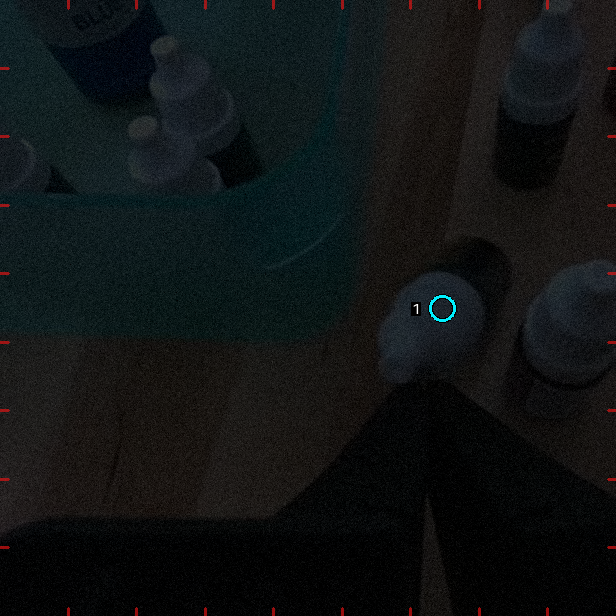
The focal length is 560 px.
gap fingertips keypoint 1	2 cm.
